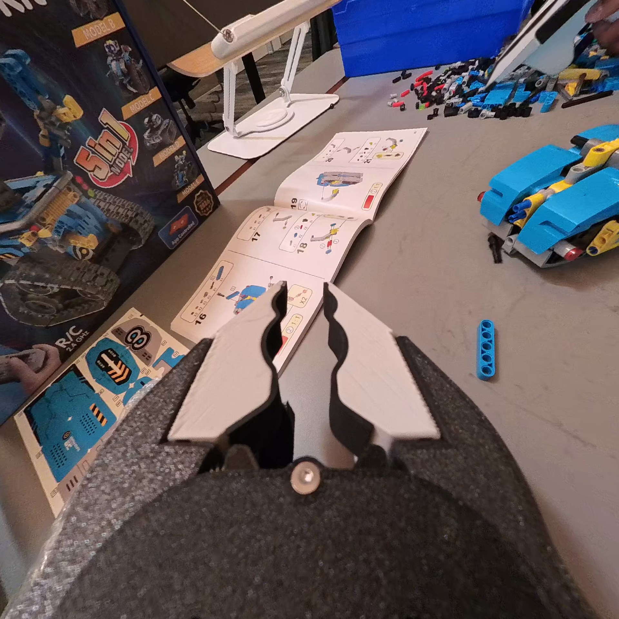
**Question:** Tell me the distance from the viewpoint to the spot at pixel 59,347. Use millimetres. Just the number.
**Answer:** 246

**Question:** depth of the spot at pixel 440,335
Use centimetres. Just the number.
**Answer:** 17.9

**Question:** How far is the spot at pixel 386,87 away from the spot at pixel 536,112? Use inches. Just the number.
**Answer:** 10.1

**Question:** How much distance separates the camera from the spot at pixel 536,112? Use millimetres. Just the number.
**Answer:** 300

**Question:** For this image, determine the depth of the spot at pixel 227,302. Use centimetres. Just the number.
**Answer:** 24.0

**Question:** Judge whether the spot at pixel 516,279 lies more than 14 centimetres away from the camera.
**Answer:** Yes.

